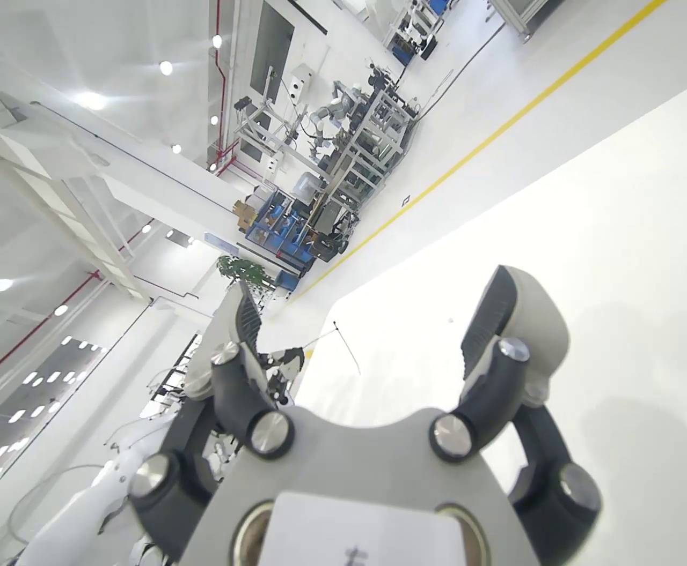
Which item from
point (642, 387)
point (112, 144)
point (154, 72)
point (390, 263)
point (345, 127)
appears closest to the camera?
point (642, 387)

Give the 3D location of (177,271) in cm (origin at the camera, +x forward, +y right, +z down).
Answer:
(696.5, -545.0, 20.1)

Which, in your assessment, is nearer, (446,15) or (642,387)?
(642,387)

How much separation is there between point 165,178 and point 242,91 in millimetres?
3622

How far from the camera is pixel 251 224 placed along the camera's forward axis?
5.227m

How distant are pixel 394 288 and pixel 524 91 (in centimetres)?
211.2

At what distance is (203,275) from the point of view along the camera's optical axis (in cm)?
716.8

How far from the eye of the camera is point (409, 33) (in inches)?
245.04

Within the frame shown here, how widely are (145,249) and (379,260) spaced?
25.046 feet

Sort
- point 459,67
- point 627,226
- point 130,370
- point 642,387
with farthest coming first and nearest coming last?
point 130,370, point 459,67, point 627,226, point 642,387

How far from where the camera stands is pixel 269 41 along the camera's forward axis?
20.118ft

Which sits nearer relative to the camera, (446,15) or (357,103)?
(357,103)

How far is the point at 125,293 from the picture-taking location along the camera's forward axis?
669.3 cm

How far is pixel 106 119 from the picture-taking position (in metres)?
4.871

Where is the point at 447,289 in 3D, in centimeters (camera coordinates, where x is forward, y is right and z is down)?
(36.7, 12.8, 3.9)

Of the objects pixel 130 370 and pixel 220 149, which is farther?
pixel 220 149

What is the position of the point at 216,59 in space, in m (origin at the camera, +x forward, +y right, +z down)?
(6.107, -3.779, -5.245)

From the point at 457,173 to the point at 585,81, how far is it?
84.7 cm

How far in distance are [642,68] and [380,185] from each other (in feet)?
9.839

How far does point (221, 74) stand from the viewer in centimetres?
644.6

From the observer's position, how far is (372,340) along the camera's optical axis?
1.555 feet

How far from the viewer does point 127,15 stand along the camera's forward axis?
420.8 cm

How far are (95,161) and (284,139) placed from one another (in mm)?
3695
